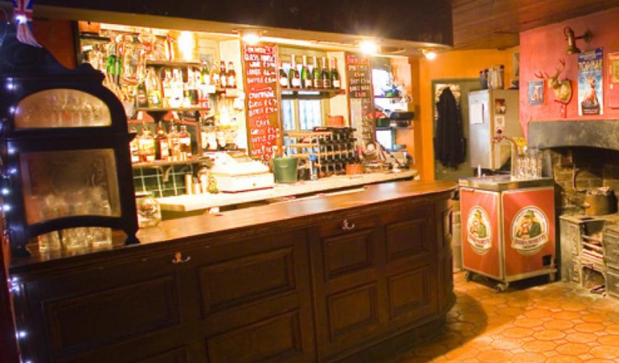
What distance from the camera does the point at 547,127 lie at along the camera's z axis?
5.02 meters

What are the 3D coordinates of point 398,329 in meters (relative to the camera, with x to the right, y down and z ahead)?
(0.64, 1.05, 3.53)

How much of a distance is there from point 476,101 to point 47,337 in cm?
649

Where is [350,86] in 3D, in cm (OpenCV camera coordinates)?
(55, -127, 656)

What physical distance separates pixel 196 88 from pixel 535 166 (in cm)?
353

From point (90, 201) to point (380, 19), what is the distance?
2.29 meters

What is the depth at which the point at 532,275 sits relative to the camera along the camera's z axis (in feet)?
15.9

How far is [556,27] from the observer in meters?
4.89

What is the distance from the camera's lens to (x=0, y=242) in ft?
7.06

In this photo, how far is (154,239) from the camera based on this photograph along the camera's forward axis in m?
2.51

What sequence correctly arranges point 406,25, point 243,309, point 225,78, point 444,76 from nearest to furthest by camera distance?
point 243,309 → point 406,25 → point 225,78 → point 444,76

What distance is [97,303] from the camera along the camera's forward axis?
2338 mm

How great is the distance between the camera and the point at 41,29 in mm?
3066

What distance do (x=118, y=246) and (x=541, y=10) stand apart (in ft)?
12.8

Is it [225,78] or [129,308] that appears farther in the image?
[225,78]

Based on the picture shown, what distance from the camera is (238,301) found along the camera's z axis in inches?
109

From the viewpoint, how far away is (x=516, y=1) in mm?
3846

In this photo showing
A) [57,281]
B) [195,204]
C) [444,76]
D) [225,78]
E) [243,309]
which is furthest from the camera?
[444,76]

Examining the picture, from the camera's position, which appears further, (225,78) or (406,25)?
(225,78)

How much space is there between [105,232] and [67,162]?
40 centimetres

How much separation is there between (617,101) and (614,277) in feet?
5.11

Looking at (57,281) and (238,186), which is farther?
(238,186)

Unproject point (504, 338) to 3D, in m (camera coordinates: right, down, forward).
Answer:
(1.48, 1.19, 3.76)
